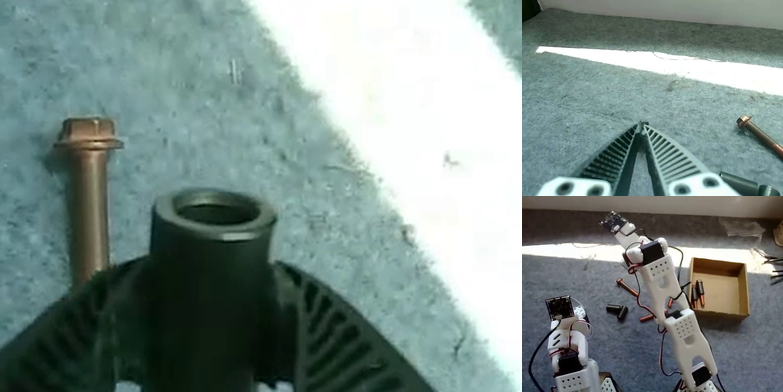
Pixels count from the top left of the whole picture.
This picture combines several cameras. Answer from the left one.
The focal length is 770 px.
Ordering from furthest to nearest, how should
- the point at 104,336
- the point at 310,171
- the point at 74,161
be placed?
the point at 310,171 → the point at 74,161 → the point at 104,336

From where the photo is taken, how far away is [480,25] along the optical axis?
0.268 m

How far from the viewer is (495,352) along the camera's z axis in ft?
0.879

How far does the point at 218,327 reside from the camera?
4.59 inches

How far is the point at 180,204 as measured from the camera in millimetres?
126

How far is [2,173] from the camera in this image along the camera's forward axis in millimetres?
233

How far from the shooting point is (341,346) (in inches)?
4.19

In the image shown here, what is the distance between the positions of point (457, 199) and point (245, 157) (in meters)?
0.075

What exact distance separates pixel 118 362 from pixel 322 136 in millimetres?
153

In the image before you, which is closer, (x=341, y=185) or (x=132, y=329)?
(x=132, y=329)

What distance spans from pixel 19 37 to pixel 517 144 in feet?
0.560

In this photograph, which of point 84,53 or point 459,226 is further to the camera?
point 459,226

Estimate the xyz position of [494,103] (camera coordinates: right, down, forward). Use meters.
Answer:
(0.081, -0.032, 0.269)

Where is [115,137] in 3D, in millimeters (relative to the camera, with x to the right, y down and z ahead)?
(-44, -18, 233)

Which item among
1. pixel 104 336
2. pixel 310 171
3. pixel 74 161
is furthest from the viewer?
pixel 310 171

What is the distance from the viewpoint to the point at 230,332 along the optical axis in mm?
118

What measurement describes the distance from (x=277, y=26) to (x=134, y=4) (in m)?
0.047

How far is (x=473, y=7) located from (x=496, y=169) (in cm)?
5.7

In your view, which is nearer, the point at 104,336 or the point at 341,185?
the point at 104,336

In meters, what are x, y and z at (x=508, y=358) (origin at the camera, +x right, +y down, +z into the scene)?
(0.084, 0.055, 0.269)

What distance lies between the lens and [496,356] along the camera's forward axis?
0.268 meters

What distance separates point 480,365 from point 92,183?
0.142 m

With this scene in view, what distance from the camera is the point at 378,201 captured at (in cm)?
25.9
